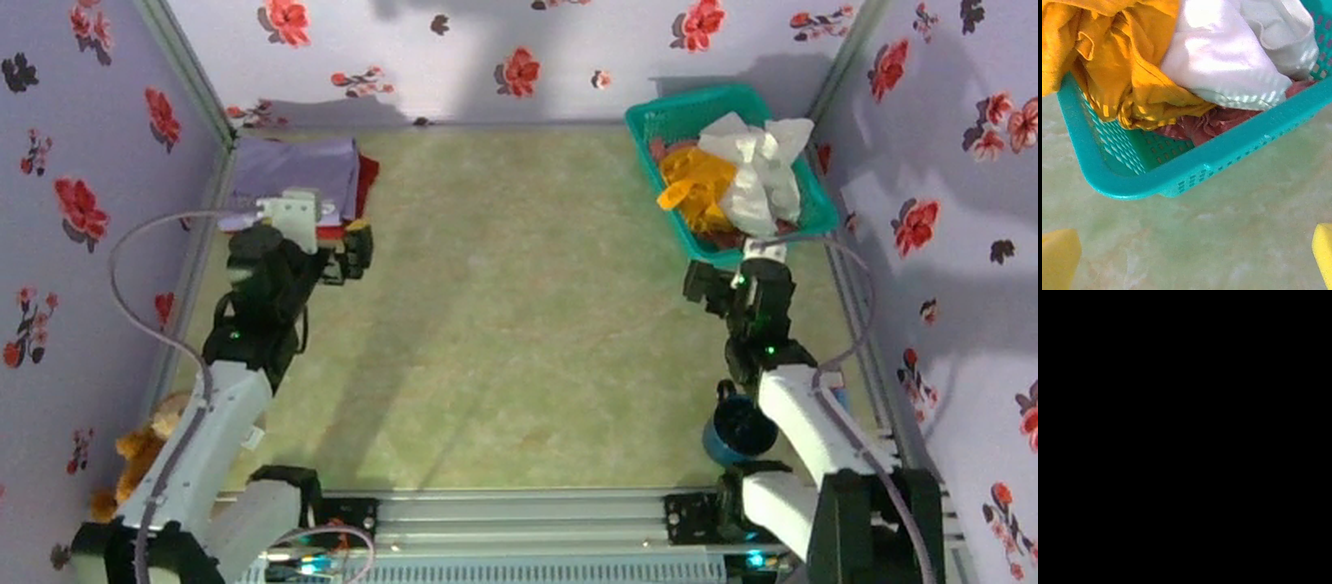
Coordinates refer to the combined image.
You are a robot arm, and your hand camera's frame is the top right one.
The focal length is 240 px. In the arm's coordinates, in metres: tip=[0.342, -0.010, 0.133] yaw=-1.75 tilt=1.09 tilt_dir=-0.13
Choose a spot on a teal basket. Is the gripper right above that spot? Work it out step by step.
Teal basket: pixel (1238, 151)
Where the gripper would land: (1212, 280)
Error right in the image ≈ 0.024 m
Error up in the image ≈ 0.051 m
Image right, in the arm's axes = (cos(yaw), sin(yaw)) = (cos(-1.75), sin(-1.75)) = (-0.178, -0.984)
Image up, in the arm's axes = (-sin(yaw), cos(yaw)) = (0.984, -0.178)
Move = error right · image right + error up · image up = 0.024 · (-0.178, -0.984) + 0.051 · (0.984, -0.178) = (0.046, -0.033) m
Target = tip + move = (0.342, -0.010) + (0.046, -0.033) = (0.388, -0.043) m
Length of the move = √(0.046² + (-0.033)²) = 0.057 m
Lined up (within 0.02 m)? 0.057 ≥ 0.02, so no
